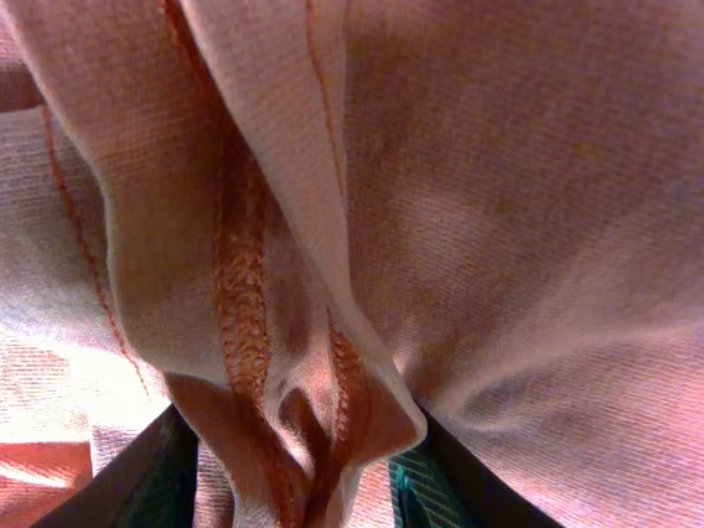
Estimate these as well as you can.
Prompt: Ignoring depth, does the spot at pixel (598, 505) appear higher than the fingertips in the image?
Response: No.

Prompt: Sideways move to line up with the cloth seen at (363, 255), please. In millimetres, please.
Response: Just about 12 millimetres right.

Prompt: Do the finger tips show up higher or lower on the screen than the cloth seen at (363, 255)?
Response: In the picture, the finger tips appear lower than the cloth seen at (363, 255).

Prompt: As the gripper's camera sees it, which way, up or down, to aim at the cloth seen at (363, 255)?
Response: Up from the camera's view.

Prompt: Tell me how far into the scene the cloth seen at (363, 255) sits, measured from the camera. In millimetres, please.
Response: The cloth seen at (363, 255) sits about 75 millimetres away.

